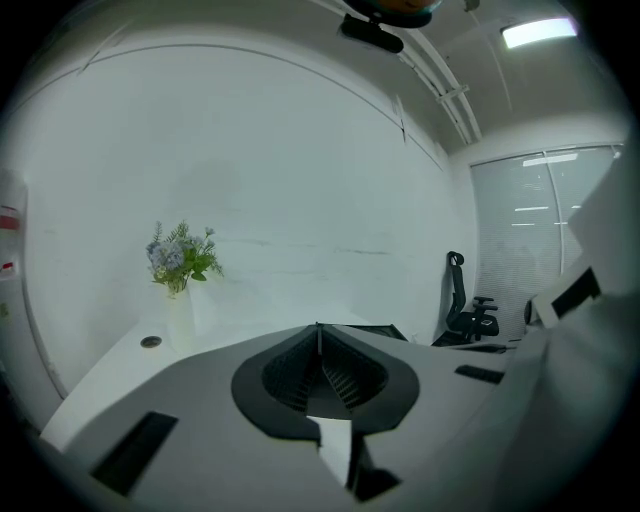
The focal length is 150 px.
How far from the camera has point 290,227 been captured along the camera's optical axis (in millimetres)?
550

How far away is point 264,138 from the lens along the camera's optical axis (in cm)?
48.0

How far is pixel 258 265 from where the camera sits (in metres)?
0.497

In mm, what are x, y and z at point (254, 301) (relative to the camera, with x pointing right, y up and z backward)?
(-230, -165, -492)

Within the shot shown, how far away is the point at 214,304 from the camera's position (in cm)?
42.5

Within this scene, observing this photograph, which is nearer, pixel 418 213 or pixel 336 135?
pixel 336 135

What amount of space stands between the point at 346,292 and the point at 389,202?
59.6cm

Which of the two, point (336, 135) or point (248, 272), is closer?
point (248, 272)

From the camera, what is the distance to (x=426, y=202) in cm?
112.3

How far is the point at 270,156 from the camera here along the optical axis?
0.498m

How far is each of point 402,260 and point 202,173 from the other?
1112mm

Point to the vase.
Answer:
[180,322]

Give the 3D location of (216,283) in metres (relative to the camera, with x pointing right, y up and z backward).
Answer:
(-0.336, -0.094, -0.429)

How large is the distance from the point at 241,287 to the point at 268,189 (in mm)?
356

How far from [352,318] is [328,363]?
0.688 m

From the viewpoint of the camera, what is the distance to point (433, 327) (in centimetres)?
132.1

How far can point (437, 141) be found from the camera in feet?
4.911

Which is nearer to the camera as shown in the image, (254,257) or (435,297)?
(254,257)
